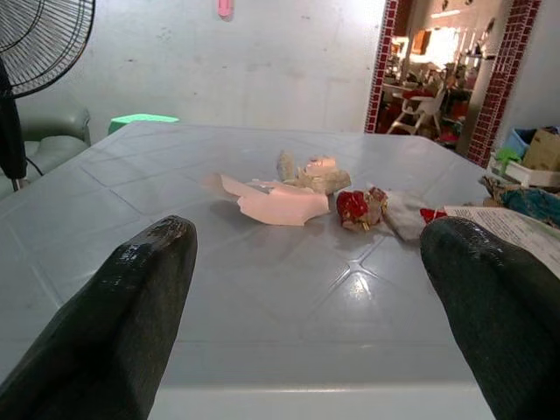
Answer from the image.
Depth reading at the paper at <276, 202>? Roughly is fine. Maybe 41 cm.
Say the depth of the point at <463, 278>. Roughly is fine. Roughly 8 cm.
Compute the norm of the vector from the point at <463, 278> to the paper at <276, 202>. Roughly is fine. Best guess: 33 cm.
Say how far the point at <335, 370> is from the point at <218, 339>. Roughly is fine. Around 8 cm, point to point.
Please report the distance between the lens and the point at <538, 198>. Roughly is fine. 44 cm or so.
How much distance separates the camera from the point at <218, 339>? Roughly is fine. Looks like 23 cm.
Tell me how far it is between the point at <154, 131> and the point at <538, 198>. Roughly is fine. They're about 72 cm apart.
